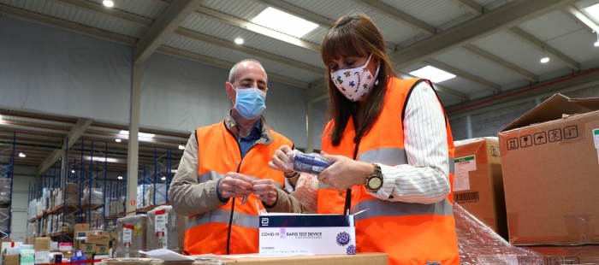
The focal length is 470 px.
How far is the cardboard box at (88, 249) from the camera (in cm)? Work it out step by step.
Opposite edges: (78, 248), (95, 249)
True size ≈ 29.3 cm
Size in the image = √((95 − 78)² + (249 − 248)²) = 17 px
Distance from the camera = focal length × true size ÷ size in the image = 470 × 29.3 ÷ 17 = 810.1 cm
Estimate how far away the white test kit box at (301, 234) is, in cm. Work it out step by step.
Opposite edges: (259, 234), (355, 234)
True size ≈ 24.4 cm
Size in the image = 355 − 259 = 96 px
Distance from the camera = focal length × true size ÷ size in the image = 470 × 24.4 ÷ 96 = 119.5 cm
